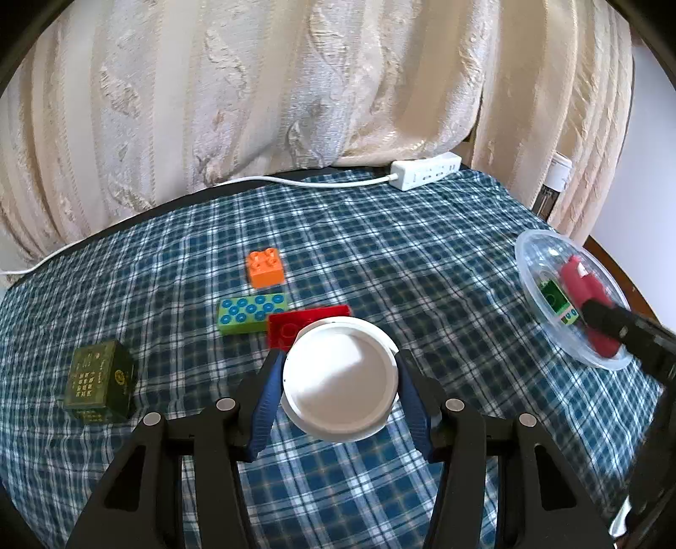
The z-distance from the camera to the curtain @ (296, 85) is 26.0 centimeters.
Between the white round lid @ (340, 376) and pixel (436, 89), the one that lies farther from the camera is pixel (436, 89).
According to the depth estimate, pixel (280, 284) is 24.7 centimeters from the camera.
